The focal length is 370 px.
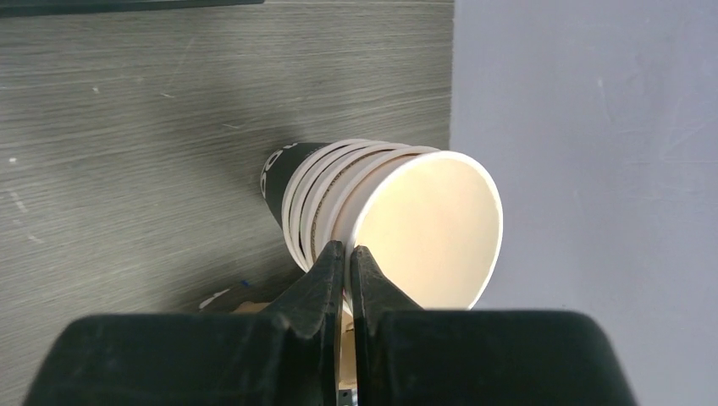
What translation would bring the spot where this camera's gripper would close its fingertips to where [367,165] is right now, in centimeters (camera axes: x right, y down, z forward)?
(0.9, -3.6, 0.6)

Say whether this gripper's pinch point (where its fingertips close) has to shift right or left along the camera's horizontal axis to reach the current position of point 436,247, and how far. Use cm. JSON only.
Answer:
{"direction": "right", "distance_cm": 4.6}

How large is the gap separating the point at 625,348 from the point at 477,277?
297 mm

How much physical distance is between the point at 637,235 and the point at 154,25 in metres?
0.416

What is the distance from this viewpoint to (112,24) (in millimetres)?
223

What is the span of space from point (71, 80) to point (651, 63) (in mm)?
408

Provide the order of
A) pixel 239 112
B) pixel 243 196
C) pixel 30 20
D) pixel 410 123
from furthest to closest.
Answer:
pixel 410 123
pixel 243 196
pixel 239 112
pixel 30 20

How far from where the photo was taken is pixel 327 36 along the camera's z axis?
0.303m

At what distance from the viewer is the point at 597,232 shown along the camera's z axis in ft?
1.146

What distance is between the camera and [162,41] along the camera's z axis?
0.240 m

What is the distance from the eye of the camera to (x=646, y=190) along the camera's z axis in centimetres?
30.7

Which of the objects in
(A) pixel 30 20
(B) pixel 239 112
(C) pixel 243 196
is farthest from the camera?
(C) pixel 243 196

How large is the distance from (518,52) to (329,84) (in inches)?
7.68

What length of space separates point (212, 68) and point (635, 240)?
38.2 centimetres

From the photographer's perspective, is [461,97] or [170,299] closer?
[170,299]

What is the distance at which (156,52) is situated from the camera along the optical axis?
0.240m

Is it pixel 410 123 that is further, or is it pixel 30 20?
pixel 410 123

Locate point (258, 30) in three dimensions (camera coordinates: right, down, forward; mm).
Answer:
(-71, -133, 272)

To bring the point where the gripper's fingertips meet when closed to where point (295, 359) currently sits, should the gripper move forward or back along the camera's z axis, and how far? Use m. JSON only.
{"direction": "back", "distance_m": 0.104}

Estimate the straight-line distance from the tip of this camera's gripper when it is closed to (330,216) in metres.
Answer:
0.017

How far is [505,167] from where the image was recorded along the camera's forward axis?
411 mm

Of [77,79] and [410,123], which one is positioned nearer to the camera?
[77,79]

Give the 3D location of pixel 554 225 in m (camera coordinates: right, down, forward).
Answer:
(0.211, 0.019, 0.385)

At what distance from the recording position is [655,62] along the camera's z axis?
0.912 ft

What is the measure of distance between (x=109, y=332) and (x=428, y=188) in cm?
16.4

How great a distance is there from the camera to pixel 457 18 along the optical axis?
38.0 cm

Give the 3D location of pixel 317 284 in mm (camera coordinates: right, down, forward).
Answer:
(-10, 21, 99)
